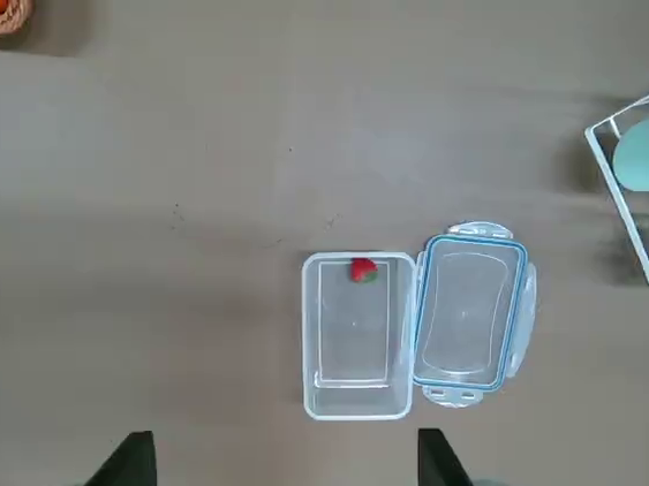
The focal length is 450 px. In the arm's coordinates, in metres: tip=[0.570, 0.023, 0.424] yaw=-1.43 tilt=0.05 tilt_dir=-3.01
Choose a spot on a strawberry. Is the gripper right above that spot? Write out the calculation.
Strawberry: pixel (363, 271)
Spot straight below the gripper: (308, 271)
Gap right in the image ≈ 0.066 m
Gap up in the image ≈ -0.006 m
Image right, in the arm's axes = (cos(yaw), sin(yaw)) = (cos(-1.43), sin(-1.43)) = (0.140, -0.990)
Image up, in the arm's axes = (-sin(yaw), cos(yaw)) = (0.990, 0.140)
Move = gap right · image right + gap up · image up = 0.066 · (0.140, -0.990) + (-0.006) · (0.990, 0.140) = (0.003, -0.066) m
Goal = tip + move = (0.570, 0.023) + (0.003, -0.066) = (0.573, -0.043) m
Distance to move = √(0.003² + (-0.066)²) = 0.066 m
Lined up (within 0.02 m)? 0.066 ≥ 0.02, so no
